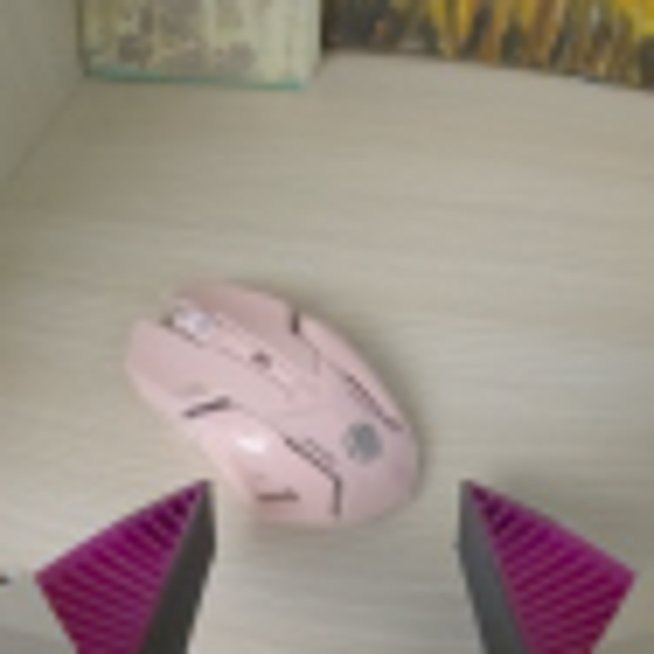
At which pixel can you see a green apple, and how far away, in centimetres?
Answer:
I can't answer that: there isn't a green apple in the photo.
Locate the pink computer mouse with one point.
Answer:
(274, 393)
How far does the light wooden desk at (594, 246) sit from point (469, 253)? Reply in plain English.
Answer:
I'd say 7.0 cm.
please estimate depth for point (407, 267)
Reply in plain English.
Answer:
Its depth is about 28.6 cm.
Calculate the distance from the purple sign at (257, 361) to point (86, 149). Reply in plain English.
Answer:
I can't spot any purple sign.
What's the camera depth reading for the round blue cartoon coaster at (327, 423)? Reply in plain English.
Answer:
There isn't a round blue cartoon coaster in this view.
